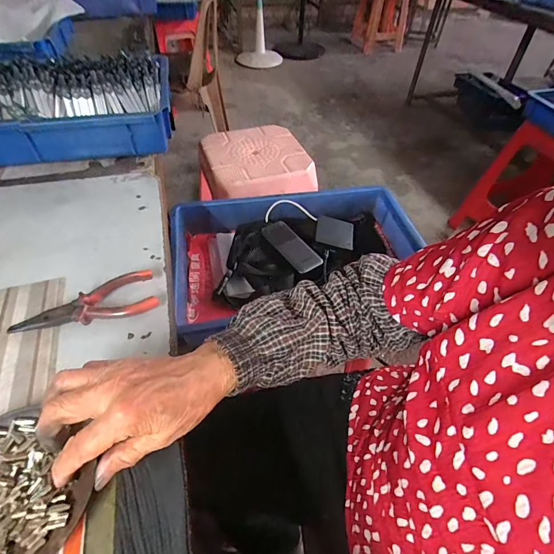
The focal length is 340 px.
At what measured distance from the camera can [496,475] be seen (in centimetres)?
21.3

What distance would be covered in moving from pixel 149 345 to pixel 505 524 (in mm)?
315

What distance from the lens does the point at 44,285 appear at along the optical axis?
397 mm

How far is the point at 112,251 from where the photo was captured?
1.441ft

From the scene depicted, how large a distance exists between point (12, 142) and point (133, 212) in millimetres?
233

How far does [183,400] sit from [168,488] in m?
0.071

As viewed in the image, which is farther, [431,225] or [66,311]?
[431,225]

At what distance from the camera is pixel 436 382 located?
264mm

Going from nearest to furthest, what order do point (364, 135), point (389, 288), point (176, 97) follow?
point (389, 288) < point (176, 97) < point (364, 135)

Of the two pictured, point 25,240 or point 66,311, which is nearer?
point 66,311

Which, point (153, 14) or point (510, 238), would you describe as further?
point (153, 14)

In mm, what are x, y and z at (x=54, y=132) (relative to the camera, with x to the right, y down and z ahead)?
(-349, -226, 531)

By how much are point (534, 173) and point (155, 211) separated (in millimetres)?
1474

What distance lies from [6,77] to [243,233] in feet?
1.462

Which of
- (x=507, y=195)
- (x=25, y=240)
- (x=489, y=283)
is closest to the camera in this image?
(x=489, y=283)

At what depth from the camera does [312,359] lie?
1.121ft

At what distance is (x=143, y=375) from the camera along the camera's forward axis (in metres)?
0.258

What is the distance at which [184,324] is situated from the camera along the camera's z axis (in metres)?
0.476

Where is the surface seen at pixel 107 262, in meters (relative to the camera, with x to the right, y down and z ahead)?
(-0.213, -0.018, 0.425)

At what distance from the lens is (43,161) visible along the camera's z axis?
0.567 metres

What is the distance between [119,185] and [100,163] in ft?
0.304

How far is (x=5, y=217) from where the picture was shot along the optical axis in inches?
18.58

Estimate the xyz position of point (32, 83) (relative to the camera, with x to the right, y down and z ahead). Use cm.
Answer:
(-38.4, -30.4, 53.2)
